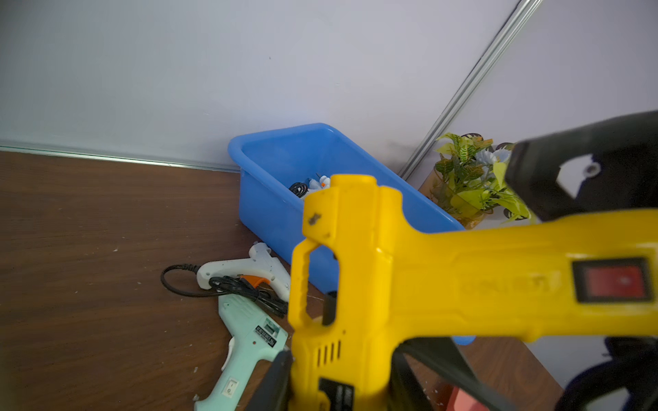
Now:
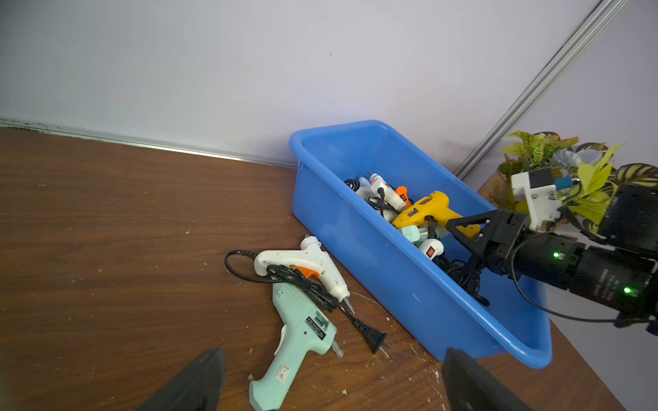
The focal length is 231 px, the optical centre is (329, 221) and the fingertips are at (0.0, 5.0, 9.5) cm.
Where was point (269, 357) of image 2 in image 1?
[217, 373]
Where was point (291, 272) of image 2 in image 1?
[237, 282]
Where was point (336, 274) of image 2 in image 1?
[287, 279]
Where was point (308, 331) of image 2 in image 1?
[258, 340]
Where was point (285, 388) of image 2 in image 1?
[233, 403]
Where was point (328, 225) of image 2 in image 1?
[277, 231]
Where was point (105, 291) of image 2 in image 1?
[6, 329]
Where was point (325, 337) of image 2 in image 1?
[276, 344]
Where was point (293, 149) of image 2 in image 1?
[232, 155]
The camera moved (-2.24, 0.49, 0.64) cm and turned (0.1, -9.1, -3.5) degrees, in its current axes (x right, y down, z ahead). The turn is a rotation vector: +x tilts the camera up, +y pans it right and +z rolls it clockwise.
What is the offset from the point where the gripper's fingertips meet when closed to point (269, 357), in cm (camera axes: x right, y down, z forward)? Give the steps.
In image 1: (217, 373)
Lens distortion: small
Corrected for the turn = (217, 373) rotated by (-0.1, 9.1, 3.5) degrees = (251, 358)
Parallax in x = 251 − 269 = -18 px
Pixels from centre = 251 − 329 = -78 px
Depth = (focal length × move right − pixels from centre × move ahead) / parallax = (231 × (-2.24) − (-78) × 0.64) / (-18) = (-517.44 − (-49.92)) / (-18) = -467.52 / (-18) = 26.0 cm
Right of the camera ≈ -6.6 cm
Down from the camera ≈ 14.3 cm
Offset = (right, down, depth) − fingertips = (-6.6, 14.3, 26.0) − (0.0, 5.0, 9.5) = (-6.6, 9.3, 16.5) cm
Would closing now pinch that exact spot? no
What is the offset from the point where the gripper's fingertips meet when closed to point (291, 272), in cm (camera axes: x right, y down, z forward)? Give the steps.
In image 1: (237, 282)
Lens distortion: small
Corrected for the turn = (237, 282) rotated by (-0.1, 9.1, 3.5) degrees = (274, 275)
Parallax in x = 274 − 291 = -17 px
Pixels from centre = 274 − 329 = -55 px
Depth = (focal length × move right − pixels from centre × move ahead) / parallax = (231 × (-2.24) − (-55) × 0.64) / (-17) = (-517.44 − (-35.2)) / (-17) = -482.24 / (-17) = 28.4 cm
Right of the camera ≈ -4.7 cm
Down from the camera ≈ 5.8 cm
Offset = (right, down, depth) − fingertips = (-4.7, 5.8, 28.4) − (0.0, 5.0, 9.5) = (-4.7, 0.8, 18.9) cm
Would closing now pinch that exact spot? no
